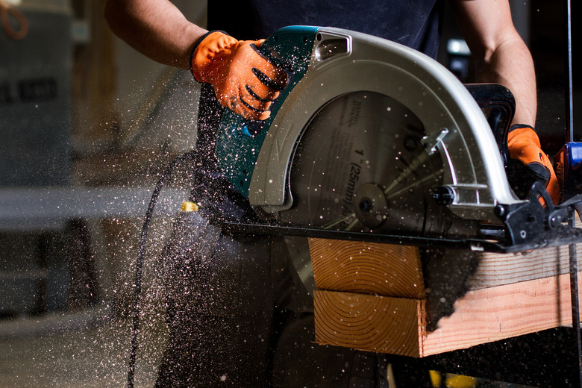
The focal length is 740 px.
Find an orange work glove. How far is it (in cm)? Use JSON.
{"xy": [238, 74], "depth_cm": 100.4}
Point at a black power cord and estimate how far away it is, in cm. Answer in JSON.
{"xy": [139, 264], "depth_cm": 138.0}
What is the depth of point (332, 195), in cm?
93.1
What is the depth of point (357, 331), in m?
0.896
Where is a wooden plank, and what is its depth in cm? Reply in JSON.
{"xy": [502, 314], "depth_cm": 88.6}
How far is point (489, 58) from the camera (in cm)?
143.4
